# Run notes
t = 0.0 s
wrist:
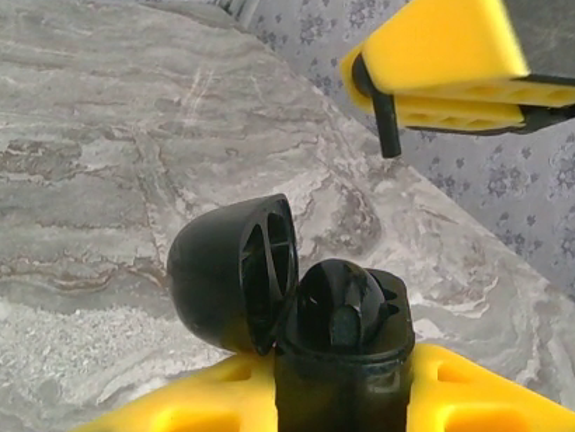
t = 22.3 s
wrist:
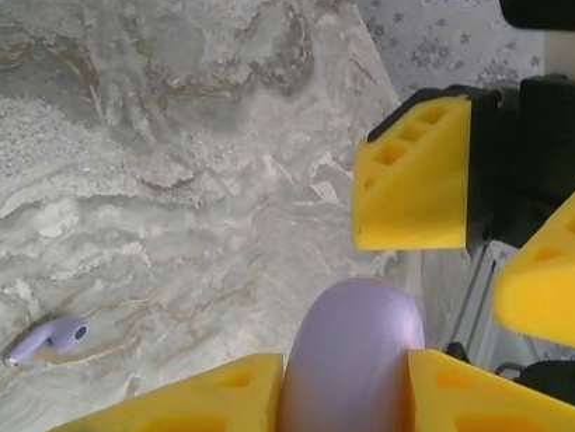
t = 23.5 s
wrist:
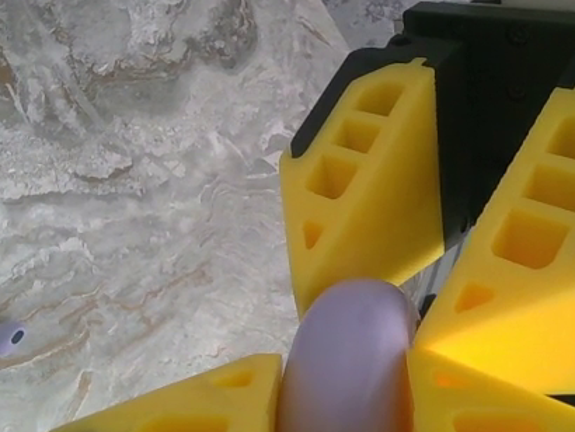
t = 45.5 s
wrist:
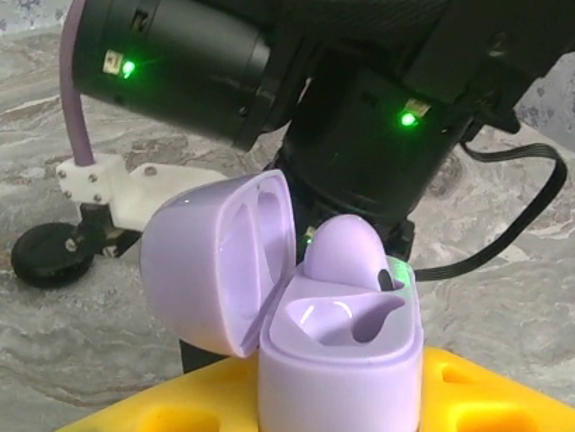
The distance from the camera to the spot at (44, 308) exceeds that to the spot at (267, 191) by 27.1 cm.
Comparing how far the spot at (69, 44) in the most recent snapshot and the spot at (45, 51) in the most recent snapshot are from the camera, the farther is the spot at (45, 51) in the most recent snapshot.
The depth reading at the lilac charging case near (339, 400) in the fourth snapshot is 6.2 cm.
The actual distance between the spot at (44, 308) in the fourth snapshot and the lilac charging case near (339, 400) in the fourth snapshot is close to 34.2 cm.
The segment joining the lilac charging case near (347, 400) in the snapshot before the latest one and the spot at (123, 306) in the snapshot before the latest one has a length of 24.7 cm.
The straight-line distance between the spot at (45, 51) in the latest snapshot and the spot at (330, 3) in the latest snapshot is 50.8 cm.
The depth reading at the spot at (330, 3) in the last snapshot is 14.2 cm.
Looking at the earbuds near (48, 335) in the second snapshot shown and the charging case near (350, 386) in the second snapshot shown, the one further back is the earbuds.
